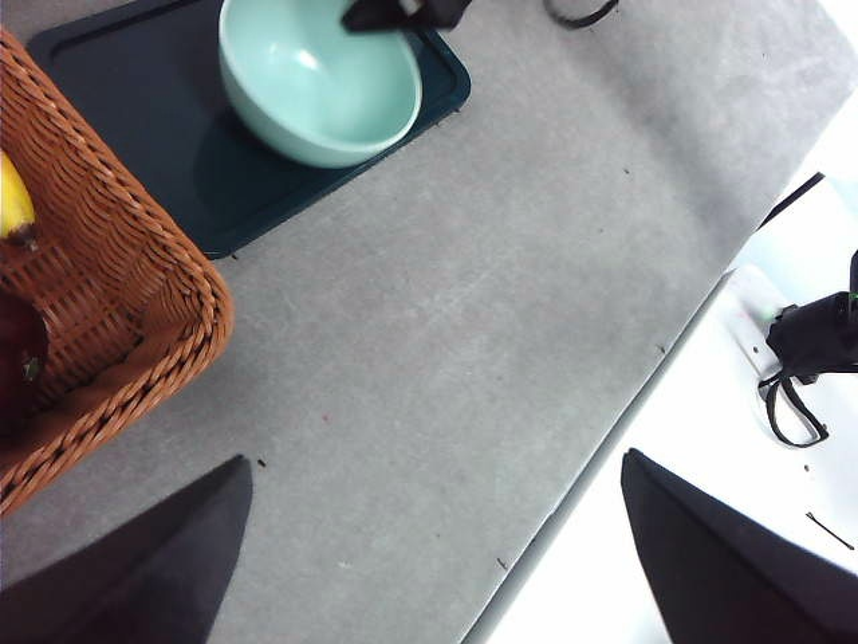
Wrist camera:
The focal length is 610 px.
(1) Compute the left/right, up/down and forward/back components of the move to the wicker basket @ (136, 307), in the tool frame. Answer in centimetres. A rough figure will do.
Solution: 16cm left, 3cm down and 20cm forward
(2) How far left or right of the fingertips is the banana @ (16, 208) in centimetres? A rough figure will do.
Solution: 20cm left
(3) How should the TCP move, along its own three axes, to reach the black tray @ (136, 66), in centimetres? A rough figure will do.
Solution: 19cm left, 9cm up and 30cm forward
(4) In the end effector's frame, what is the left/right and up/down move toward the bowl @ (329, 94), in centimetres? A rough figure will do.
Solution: 8cm left and 7cm up
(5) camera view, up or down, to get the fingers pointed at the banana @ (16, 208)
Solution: Up
